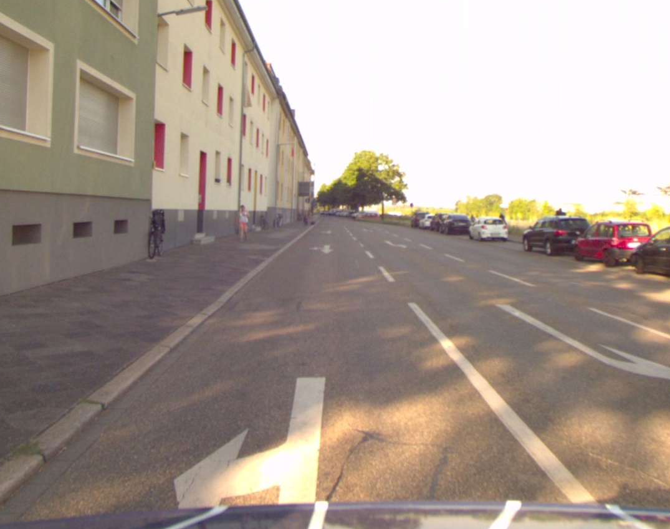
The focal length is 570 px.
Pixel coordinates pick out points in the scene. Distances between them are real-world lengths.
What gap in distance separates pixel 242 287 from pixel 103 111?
16.2 feet

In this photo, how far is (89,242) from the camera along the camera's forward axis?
442 inches

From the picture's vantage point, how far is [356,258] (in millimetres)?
18499

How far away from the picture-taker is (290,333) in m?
7.72

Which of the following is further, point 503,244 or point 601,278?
point 503,244

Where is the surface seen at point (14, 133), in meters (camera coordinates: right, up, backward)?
(-5.16, 2.11, -8.81)

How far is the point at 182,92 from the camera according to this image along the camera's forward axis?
18.1 metres

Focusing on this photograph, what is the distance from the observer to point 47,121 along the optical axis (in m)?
9.11

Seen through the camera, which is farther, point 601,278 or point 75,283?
point 601,278

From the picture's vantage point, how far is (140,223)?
1410 cm

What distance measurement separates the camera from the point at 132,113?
12931mm

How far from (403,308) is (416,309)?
0.70 ft

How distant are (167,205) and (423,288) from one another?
9118 mm

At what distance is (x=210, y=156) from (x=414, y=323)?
16.6 m

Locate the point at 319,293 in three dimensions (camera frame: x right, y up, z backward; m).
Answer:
(-0.34, -0.54, -11.18)

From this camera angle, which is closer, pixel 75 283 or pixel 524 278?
pixel 75 283

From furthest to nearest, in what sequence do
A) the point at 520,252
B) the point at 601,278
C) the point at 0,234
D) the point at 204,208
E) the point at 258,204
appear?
the point at 258,204, the point at 520,252, the point at 204,208, the point at 601,278, the point at 0,234

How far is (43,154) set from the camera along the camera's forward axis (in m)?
9.08

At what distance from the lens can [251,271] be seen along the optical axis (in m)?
14.7

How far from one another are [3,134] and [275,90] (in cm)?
3393

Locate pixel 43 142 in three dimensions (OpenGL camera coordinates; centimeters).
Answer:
(-482, 201, -906)

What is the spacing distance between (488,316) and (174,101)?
12574 mm

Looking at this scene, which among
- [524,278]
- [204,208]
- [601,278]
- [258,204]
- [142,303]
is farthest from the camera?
[258,204]
